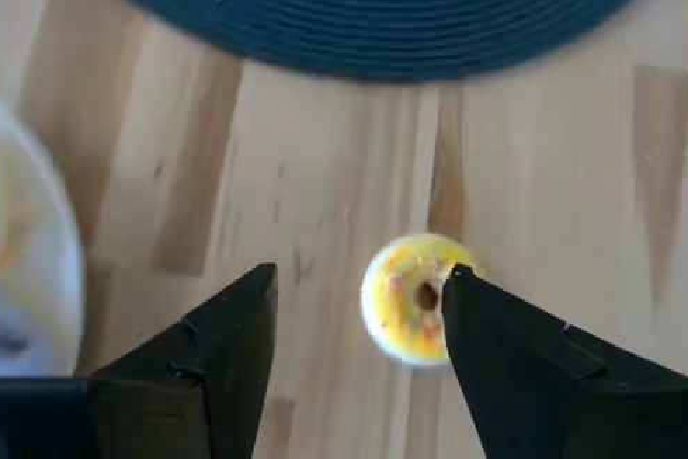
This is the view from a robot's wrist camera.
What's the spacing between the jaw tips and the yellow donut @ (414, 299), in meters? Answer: 0.073
